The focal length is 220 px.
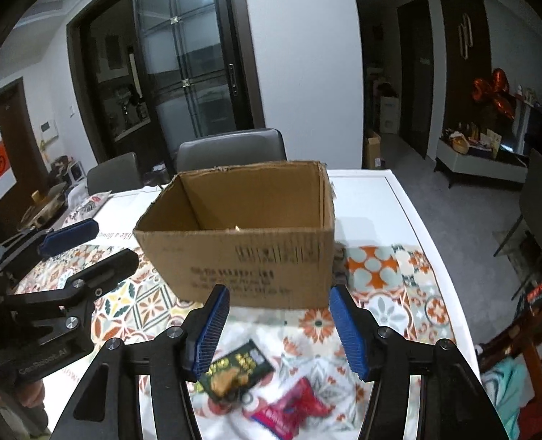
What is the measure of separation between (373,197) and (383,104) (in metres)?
3.139

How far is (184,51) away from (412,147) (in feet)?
9.441

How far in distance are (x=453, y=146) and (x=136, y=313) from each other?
2422mm

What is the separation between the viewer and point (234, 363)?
224 mm

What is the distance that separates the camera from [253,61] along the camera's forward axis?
1032mm

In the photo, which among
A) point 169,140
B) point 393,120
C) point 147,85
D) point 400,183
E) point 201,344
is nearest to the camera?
point 201,344

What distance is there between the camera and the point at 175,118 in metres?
1.405

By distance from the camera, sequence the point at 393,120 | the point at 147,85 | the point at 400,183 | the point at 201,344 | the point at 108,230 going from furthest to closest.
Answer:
the point at 393,120 > the point at 400,183 > the point at 147,85 > the point at 108,230 > the point at 201,344

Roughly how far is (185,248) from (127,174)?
82.0 centimetres

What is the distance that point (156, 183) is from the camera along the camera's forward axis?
2181 mm

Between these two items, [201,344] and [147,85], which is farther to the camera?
[147,85]

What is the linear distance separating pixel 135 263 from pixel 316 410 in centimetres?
21.5

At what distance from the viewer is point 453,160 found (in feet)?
4.958

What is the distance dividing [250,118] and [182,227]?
118.3 cm

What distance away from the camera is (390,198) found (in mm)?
463

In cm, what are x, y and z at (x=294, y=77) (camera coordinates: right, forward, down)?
(12.4, 107.2, -81.0)

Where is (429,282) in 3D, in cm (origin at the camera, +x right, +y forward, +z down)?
(25.3, 27.9, 9.8)

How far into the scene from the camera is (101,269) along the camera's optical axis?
0.098m

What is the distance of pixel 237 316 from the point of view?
0.978 ft

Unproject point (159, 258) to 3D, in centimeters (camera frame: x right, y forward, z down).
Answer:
(-14.1, 25.3, 4.8)

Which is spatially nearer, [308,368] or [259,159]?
[308,368]

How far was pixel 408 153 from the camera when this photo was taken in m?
2.345

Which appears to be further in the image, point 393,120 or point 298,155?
point 393,120
